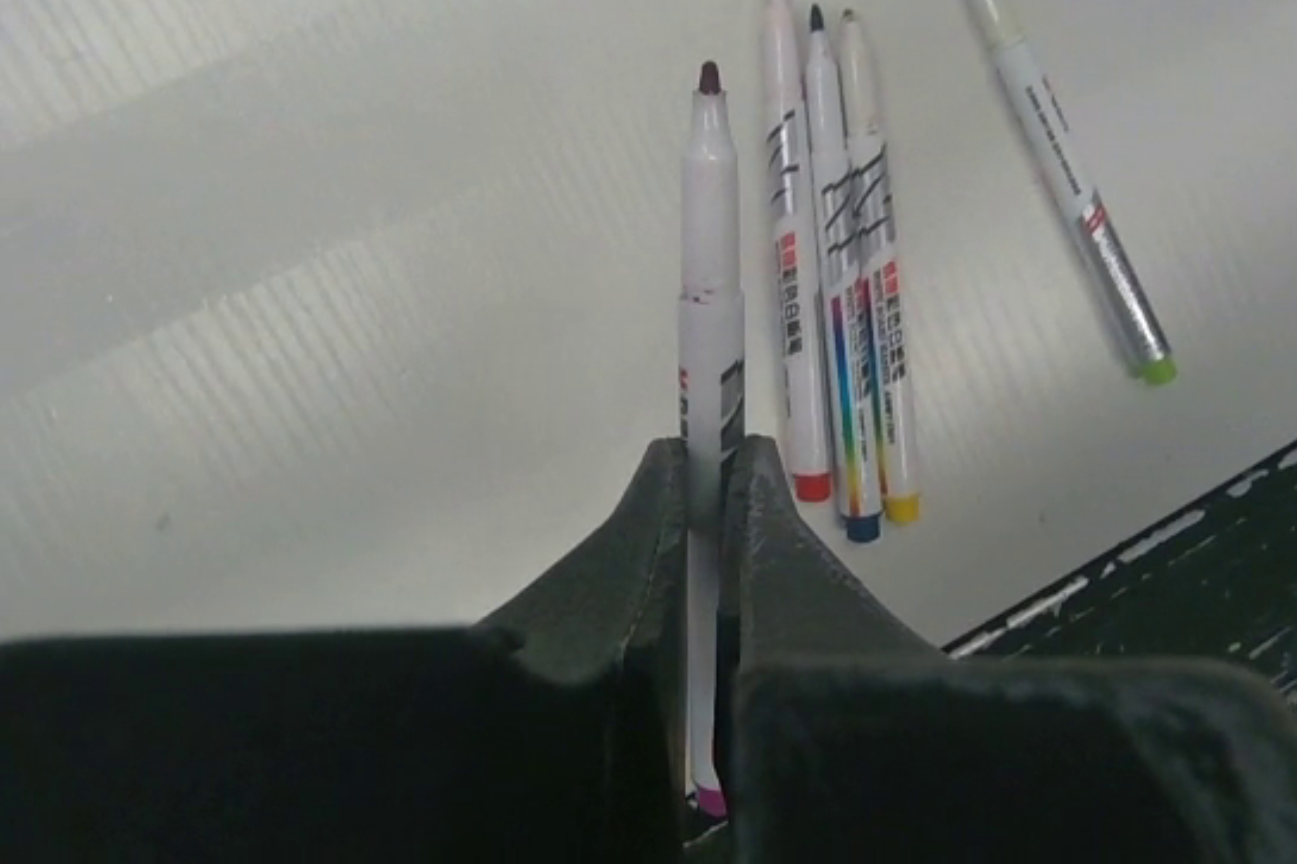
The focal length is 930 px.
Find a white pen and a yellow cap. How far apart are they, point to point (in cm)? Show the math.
White pen: at (865, 124), depth: about 22.9 cm
Yellow cap: at (903, 508), depth: about 23.7 cm
Offset across the image: about 9.7 cm
Depth offset = 23.7 - 22.9 = 0.8 cm
Total distance = sqrt(offset across the image^2 + depth offset^2) = sqrt(9.7^2 + 0.8^2) = 9.7 cm
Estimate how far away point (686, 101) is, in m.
0.23
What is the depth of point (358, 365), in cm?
21.7
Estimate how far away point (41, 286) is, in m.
0.20
